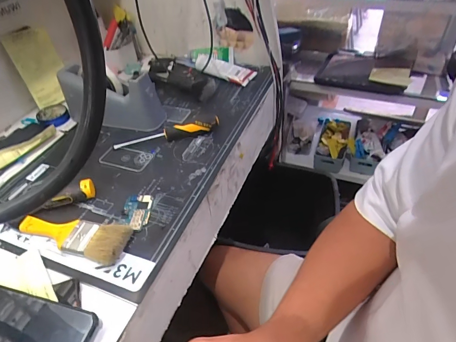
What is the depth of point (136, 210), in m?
0.477
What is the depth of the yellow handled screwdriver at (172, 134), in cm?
60.5
